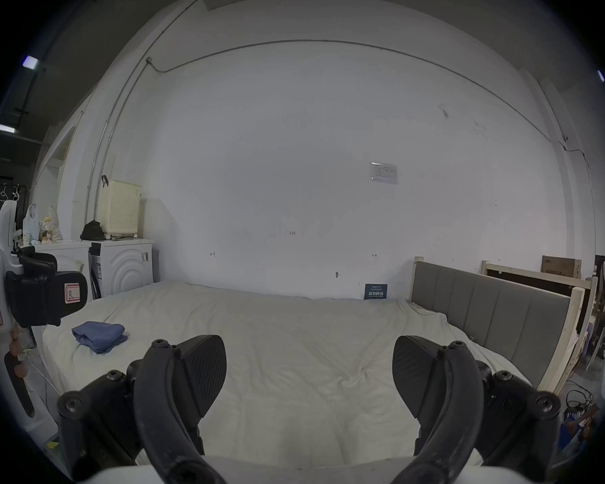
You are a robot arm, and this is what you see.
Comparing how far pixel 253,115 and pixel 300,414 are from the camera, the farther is pixel 253,115.
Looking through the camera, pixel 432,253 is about 1.29 metres away.
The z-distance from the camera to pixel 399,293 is 1.31 metres.
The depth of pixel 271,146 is 1.40 metres.
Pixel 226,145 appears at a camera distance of 1.44 metres.
